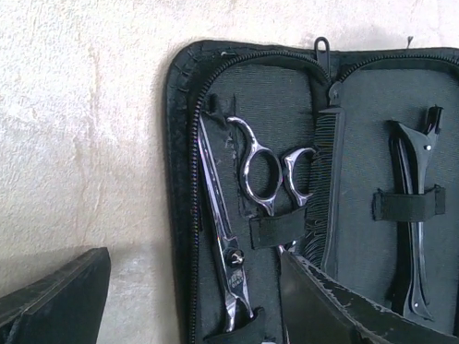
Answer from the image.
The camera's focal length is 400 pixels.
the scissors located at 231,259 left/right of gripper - Right.
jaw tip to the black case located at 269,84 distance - 9.0 centimetres.
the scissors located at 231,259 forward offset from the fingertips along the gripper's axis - 1.5 centimetres.
